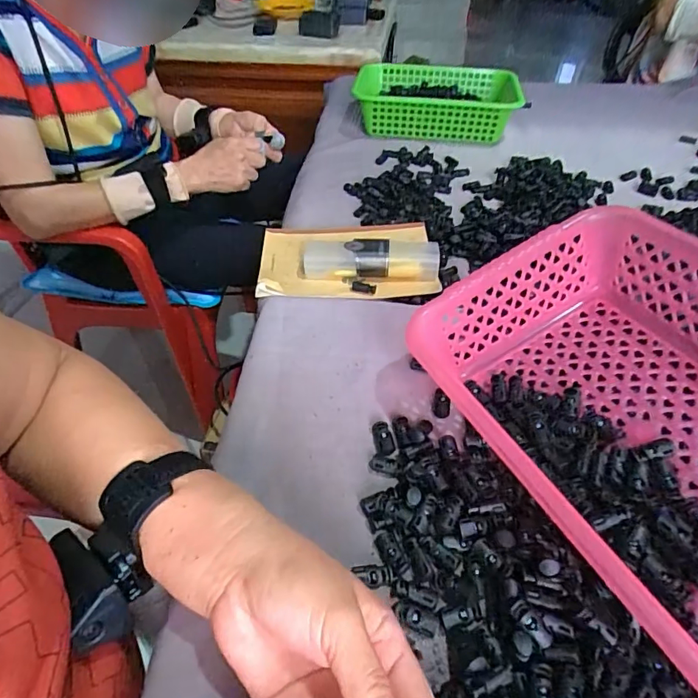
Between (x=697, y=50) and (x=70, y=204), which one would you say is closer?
(x=70, y=204)

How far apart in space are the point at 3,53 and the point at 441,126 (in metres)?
0.66

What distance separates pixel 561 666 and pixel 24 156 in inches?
31.13

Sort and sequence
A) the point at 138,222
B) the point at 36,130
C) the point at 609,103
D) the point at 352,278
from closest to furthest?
the point at 352,278
the point at 36,130
the point at 138,222
the point at 609,103

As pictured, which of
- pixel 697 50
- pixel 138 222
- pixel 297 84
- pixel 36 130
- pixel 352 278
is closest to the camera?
pixel 352 278

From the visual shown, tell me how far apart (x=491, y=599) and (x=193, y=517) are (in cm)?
18.8

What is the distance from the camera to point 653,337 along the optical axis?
402 millimetres

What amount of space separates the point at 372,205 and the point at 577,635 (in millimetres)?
561

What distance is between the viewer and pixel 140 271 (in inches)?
30.22

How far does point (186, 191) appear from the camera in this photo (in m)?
0.72

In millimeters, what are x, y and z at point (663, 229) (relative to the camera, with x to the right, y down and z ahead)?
(242, -92, 376)

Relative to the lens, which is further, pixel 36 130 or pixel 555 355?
pixel 36 130

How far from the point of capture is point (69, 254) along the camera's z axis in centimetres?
81.5

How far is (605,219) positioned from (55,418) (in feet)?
1.43

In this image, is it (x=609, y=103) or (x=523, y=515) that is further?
(x=609, y=103)

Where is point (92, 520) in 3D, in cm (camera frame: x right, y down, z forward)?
(-15.1, 10.1, 28.3)

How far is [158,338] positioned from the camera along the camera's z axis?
0.87 metres

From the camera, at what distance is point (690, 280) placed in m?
0.36

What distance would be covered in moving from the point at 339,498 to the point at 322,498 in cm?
1.2

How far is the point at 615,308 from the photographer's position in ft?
1.41

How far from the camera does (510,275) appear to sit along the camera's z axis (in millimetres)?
406

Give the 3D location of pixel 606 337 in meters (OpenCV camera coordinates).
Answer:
(0.219, -0.010, 0.415)

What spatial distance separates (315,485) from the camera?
372 millimetres
